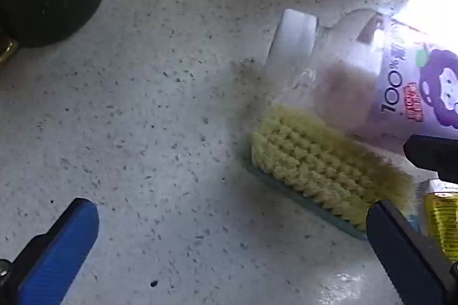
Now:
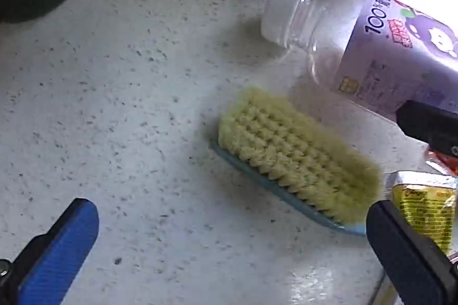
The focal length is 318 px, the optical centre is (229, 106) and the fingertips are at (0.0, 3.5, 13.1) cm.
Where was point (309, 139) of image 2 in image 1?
[341, 156]
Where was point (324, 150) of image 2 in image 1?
[357, 165]
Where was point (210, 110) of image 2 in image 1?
[241, 130]
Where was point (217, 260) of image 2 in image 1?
[253, 278]
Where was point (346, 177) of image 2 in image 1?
[379, 190]
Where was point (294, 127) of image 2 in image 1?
[326, 144]
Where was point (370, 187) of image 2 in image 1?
[401, 198]
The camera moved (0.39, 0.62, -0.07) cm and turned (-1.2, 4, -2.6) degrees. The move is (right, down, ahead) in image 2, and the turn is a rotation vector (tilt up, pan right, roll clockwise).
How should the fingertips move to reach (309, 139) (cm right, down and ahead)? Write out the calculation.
Match in image 1: (341, 156)
Lens distortion: too large to triangulate
Depth by eye ≈ 14.1 cm
Right of the camera = (x - centre x) * depth / focal length = (309 - 229) * 14.1 / 318 = 3.5 cm
Down from the camera = (y - centre y) * depth / focal length = (139 - 106) * 14.1 / 318 = 1.5 cm
From the fingertips = (right, down, depth) - fingertips = (3.5, 1.5, 14.1) - (0.0, 3.5, 13.1) = (3.5, -2.0, 1.0) cm
Between the fingers? maybe
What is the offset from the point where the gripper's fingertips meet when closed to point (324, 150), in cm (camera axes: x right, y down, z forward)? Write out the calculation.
Match in image 1: (357, 165)
Lens distortion: too large to triangulate
Depth by eye ≈ 14.0 cm
Right of the camera ≈ 4.4 cm
Down from the camera ≈ 2.0 cm
From the fingertips = (right, down, depth) - fingertips = (4.4, 2.0, 14.0) - (0.0, 3.5, 13.1) = (4.4, -1.5, 0.9) cm
Between the fingers? maybe
